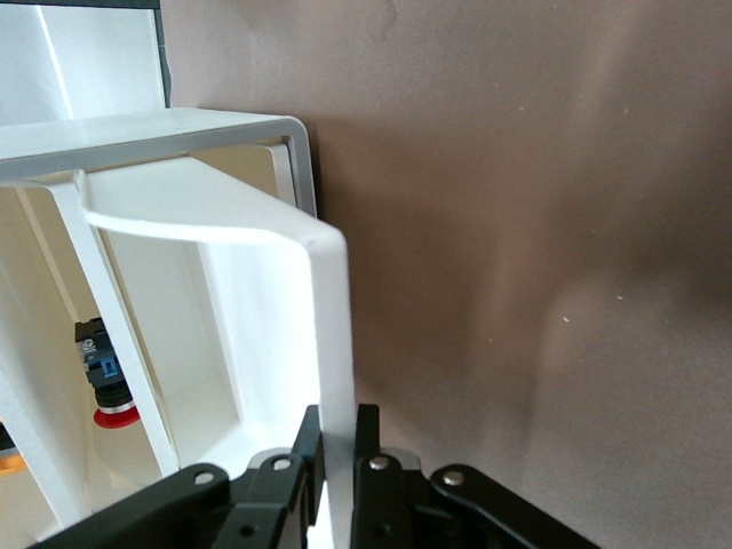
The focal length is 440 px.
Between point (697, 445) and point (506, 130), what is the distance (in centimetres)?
13.2

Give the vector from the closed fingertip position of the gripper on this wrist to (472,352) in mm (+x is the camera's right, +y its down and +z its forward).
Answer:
(65, -24, 68)

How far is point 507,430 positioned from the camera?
0.225 m

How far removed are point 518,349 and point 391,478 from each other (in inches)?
4.44

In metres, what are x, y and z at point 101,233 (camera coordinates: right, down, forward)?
(-0.155, -0.026, 0.254)

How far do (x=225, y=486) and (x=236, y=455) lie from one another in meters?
0.283

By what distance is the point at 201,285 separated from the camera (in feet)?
1.129

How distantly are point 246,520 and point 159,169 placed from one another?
0.201m

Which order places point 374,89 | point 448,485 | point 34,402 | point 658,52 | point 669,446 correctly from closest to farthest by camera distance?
point 448,485, point 658,52, point 669,446, point 374,89, point 34,402

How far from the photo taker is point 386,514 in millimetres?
92

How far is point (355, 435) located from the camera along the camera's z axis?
13.9 centimetres

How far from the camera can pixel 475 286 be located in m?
0.218

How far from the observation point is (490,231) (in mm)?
201

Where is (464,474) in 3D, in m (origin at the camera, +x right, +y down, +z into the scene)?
(0.024, 0.049, 0.110)

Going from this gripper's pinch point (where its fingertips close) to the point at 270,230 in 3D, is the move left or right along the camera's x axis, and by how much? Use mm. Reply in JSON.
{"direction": "left", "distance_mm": 18}

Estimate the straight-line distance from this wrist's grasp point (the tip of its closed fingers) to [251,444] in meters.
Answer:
0.242

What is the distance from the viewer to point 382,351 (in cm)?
31.6

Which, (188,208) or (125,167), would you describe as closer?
(188,208)

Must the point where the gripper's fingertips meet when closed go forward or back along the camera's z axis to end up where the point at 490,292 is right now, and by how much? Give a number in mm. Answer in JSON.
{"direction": "forward", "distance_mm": 46}

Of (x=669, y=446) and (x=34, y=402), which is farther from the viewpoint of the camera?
(x=34, y=402)

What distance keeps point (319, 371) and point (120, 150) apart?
0.196 metres

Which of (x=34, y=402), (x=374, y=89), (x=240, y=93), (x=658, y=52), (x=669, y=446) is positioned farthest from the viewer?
(x=240, y=93)

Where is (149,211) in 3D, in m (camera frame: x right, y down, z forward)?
(-0.080, -0.025, 0.159)

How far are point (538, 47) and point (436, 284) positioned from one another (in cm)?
12.3

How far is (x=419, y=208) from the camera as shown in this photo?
23.9 cm

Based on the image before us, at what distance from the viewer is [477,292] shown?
0.217 m

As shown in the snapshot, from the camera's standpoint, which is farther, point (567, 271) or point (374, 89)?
point (374, 89)
